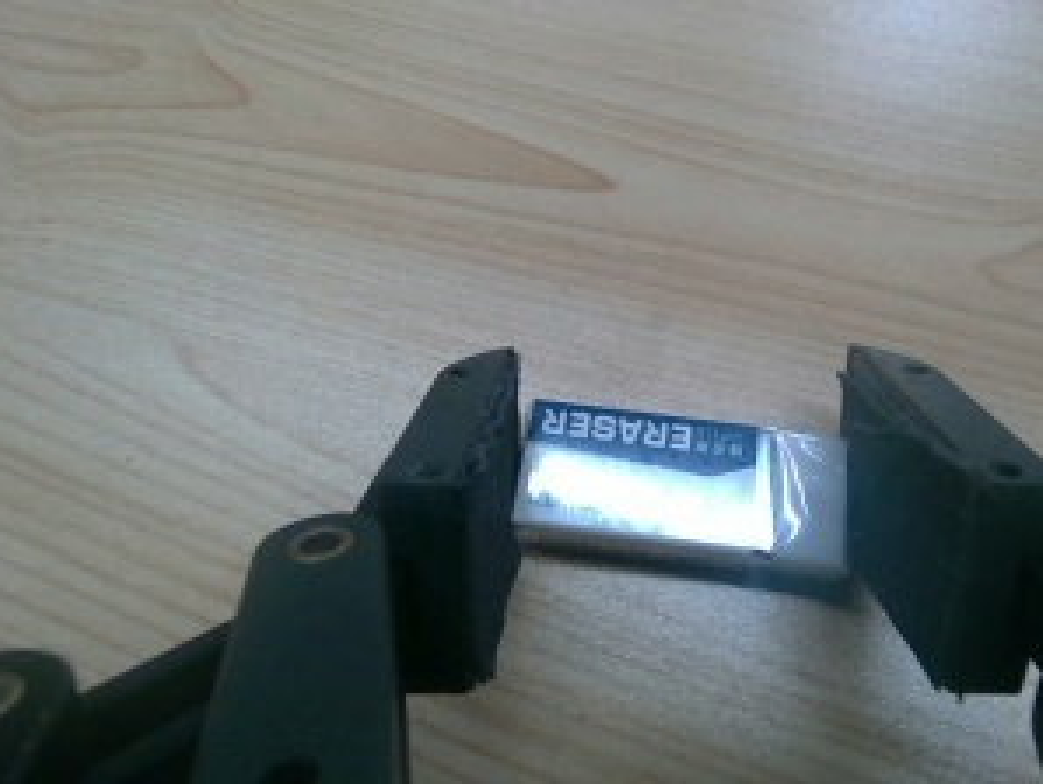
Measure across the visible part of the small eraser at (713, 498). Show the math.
Real size: about 3.7 cm
Opposite edges: (523, 473), (846, 517)
Size in pixels = sqrt((846 - 523)^2 + (517 - 473)^2) = 326 px
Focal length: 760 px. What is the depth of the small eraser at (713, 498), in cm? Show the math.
Depth = focal length * real size / size in pixels = 760 * 3.7 / 326 = 8.6 cm
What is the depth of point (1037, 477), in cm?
6.5
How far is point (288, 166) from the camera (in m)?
0.135
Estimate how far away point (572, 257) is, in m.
0.126
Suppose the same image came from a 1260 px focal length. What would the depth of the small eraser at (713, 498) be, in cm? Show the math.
Depth = focal length * real size / size in pixels = 1260 * 3.7 / 326 = 14.3 cm
